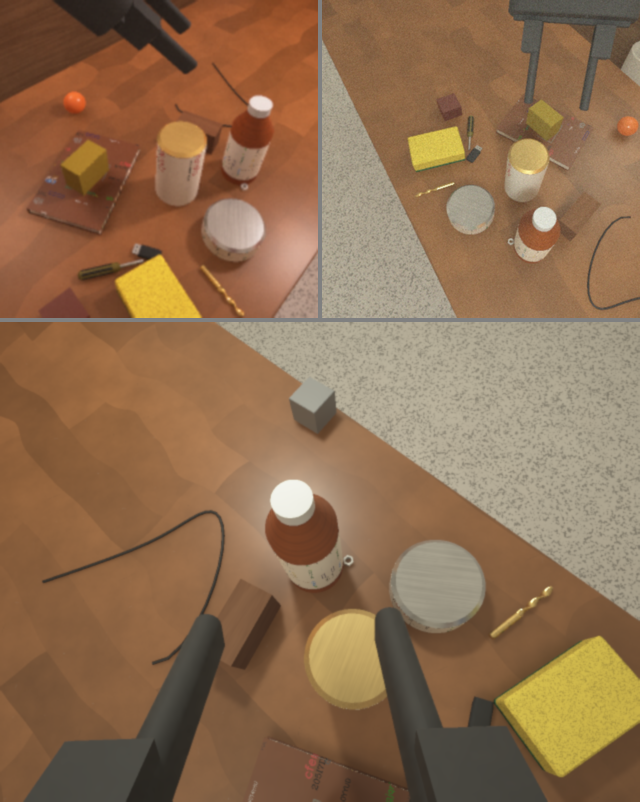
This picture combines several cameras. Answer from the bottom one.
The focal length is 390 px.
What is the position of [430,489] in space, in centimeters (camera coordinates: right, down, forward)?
(12.0, -7.9, 43.1)

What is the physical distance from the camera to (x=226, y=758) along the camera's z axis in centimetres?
36.3

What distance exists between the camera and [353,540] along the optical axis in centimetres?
42.0

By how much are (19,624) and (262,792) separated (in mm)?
318

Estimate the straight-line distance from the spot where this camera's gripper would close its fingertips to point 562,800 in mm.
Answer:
322

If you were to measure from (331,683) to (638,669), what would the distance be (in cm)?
29.3

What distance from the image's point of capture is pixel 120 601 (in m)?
0.424

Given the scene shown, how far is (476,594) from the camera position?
35.4 centimetres

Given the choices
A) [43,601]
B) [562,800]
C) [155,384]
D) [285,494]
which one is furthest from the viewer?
[155,384]

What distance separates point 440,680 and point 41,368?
2.151 feet

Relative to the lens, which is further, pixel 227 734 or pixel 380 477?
pixel 380 477

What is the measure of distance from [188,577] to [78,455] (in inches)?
9.09

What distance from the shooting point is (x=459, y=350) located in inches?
50.31

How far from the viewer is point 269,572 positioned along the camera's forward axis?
0.418 m

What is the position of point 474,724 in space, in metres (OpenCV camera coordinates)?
(0.134, 0.141, 0.344)

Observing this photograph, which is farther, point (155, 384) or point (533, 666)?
point (155, 384)

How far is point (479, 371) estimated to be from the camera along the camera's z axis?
1243mm

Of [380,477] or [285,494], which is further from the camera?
[380,477]

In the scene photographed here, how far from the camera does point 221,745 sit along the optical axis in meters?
0.367

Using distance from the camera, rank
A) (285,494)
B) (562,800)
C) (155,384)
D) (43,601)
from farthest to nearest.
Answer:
(155,384)
(43,601)
(562,800)
(285,494)

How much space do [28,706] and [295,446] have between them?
0.392m

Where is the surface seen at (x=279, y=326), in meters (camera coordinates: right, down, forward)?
(-0.143, -0.830, 1.392)

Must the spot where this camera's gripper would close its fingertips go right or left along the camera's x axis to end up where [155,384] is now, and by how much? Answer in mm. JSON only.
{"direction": "left", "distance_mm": 209}

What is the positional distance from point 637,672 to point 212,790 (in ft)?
1.293

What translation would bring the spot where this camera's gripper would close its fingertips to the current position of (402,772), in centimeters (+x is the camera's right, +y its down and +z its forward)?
(8.0, 15.8, 19.4)

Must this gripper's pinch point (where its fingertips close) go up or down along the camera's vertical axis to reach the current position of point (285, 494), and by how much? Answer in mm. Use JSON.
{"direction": "up", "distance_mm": 73}

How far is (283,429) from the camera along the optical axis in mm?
476
